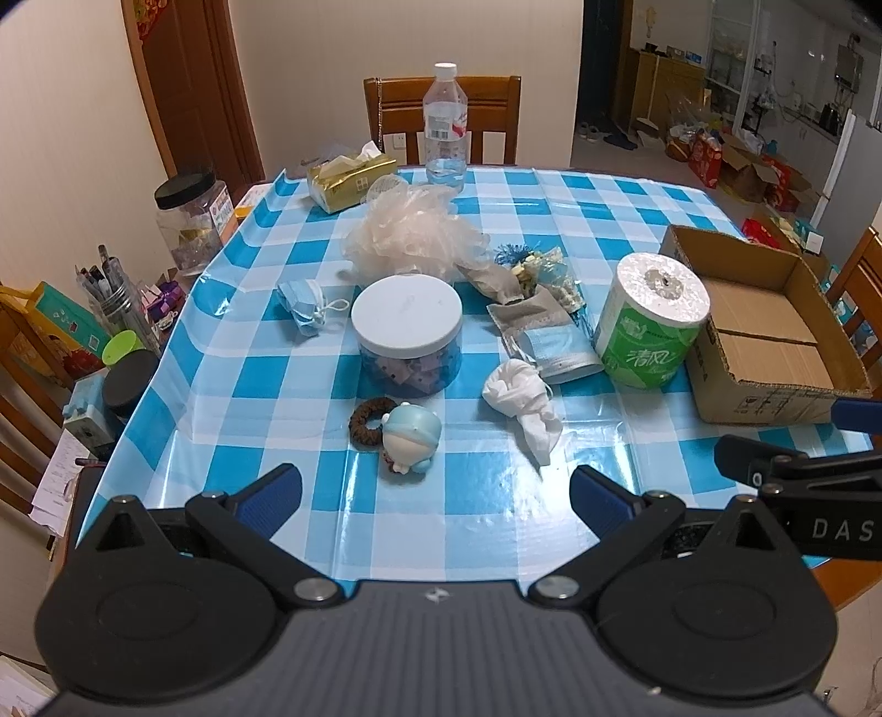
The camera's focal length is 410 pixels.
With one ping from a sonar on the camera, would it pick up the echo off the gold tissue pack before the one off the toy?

No.

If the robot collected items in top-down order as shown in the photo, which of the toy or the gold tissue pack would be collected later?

The toy.

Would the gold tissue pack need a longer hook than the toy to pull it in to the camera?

Yes.

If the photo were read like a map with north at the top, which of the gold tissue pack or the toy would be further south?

The toy.

